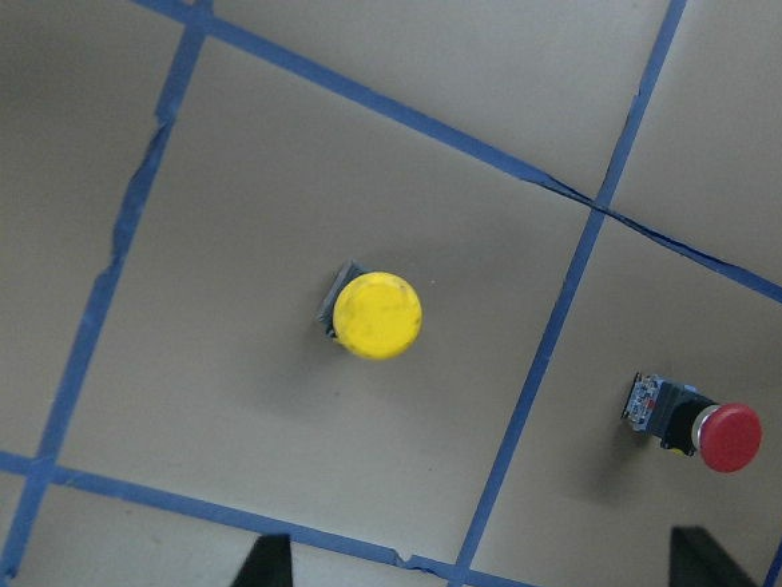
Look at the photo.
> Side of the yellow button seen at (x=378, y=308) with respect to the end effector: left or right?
left
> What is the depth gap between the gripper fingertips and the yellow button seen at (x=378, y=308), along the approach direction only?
approximately 0.111 meters
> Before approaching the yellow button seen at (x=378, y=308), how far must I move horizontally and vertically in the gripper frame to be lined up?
left: 0.034 meters, then up: 0.051 meters
